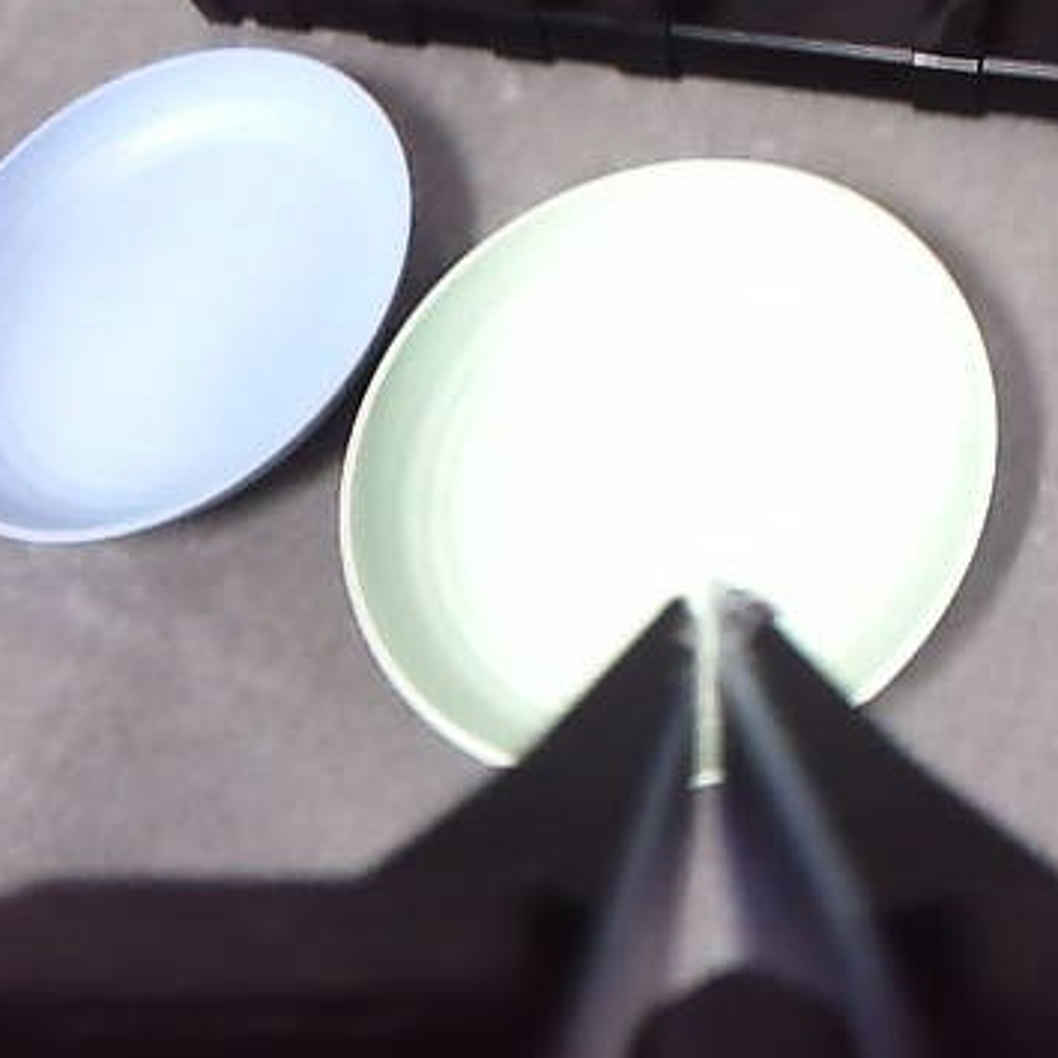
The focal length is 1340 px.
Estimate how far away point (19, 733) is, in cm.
43.4
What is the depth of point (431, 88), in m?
0.521
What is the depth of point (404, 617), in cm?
41.4
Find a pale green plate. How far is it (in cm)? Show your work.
Pixel: (706, 372)
Edge pixels: (343, 503), (994, 392)
Size in pixels = sqrt((994 - 343)^2 + (503 - 392)^2) = 660 px
True size ≈ 20.4 cm
Depth = focal length * true size / size in pixels = 1340 * 20.4 / 660 = 41.4 cm
